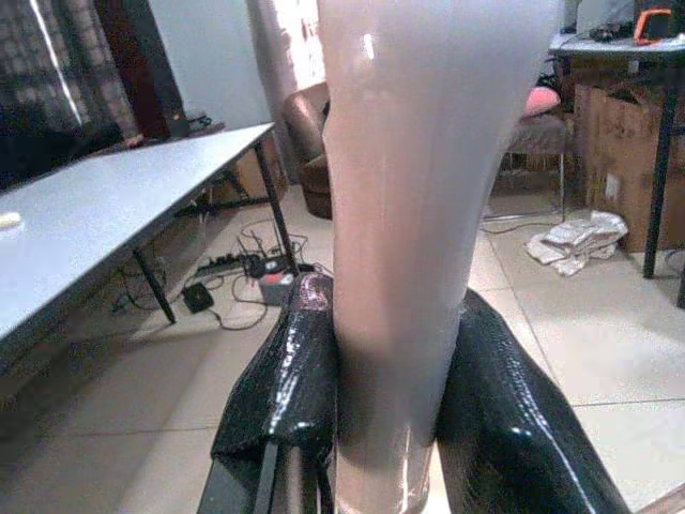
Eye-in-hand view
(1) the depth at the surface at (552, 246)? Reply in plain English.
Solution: Depth: 150.9 centimetres.
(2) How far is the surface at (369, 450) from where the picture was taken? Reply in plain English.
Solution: It's about 8.0 centimetres away.
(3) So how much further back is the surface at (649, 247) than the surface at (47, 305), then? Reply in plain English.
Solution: The gap is 74.6 centimetres.
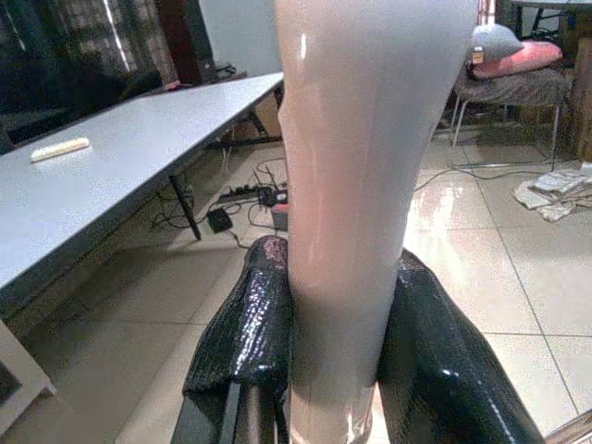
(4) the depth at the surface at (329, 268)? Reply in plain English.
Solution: Depth: 6.3 centimetres.
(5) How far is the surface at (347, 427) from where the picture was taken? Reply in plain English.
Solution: It's about 9.0 centimetres away.
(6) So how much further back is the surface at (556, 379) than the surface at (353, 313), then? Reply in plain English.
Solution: The gap is 77.1 centimetres.
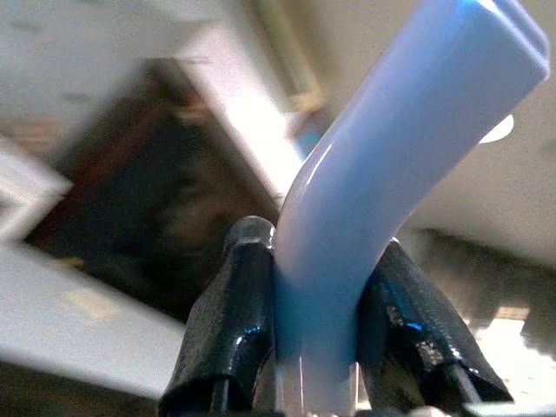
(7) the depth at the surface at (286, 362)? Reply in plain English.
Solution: Depth: 7.9 centimetres.
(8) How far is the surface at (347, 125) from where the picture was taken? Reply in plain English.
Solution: It's about 6.2 centimetres away.
